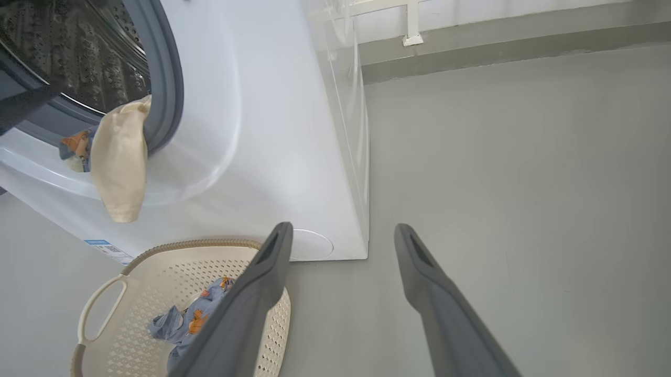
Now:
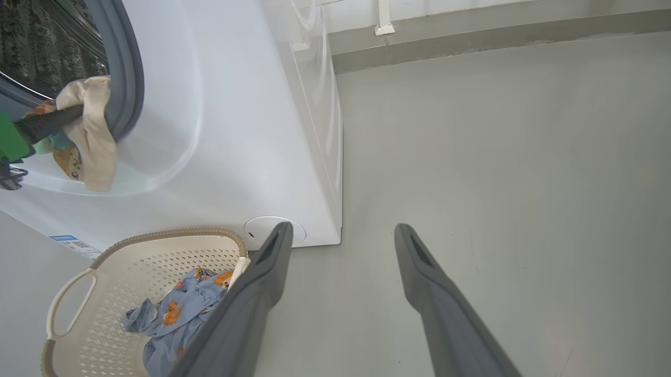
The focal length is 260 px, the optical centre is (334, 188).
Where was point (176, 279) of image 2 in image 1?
[203, 287]
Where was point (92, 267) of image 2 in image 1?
[123, 273]
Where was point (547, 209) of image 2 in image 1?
[592, 230]
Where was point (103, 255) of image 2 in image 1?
[134, 261]
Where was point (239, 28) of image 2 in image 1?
[281, 43]
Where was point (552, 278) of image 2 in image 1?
[598, 307]
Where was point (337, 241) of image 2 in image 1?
[365, 256]
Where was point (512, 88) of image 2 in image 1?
[549, 100]
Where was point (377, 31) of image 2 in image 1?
[405, 42]
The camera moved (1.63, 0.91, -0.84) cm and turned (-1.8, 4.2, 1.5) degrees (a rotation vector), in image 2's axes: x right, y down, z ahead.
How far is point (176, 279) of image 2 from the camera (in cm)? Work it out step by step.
Same point in image 1: (203, 287)
Lens distortion: small
Without the rotation = (203, 287) rotated by (1.8, -4.2, -1.5) degrees = (183, 285)
Parallax in x = 183 − 176 = 7 px, too small to triangulate
Depth ≈ 49.5 cm
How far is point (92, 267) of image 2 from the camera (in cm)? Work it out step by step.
Same point in image 1: (123, 273)
Lens distortion: too large to triangulate
Depth ≈ 40.1 cm
